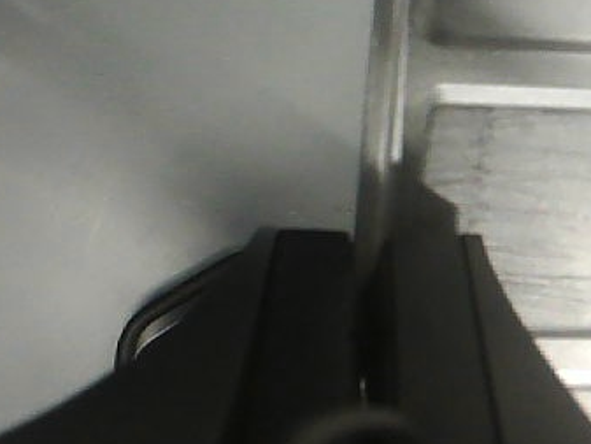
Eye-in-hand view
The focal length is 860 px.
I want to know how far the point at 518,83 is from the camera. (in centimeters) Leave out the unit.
18.3

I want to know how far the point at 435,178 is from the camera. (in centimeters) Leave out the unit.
16.6

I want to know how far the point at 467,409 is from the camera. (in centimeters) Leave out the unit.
7.8

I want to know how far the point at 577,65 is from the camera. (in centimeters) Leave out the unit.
18.3

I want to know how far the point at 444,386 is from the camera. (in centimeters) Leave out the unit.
8.2

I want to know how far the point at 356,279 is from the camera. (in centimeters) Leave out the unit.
10.6

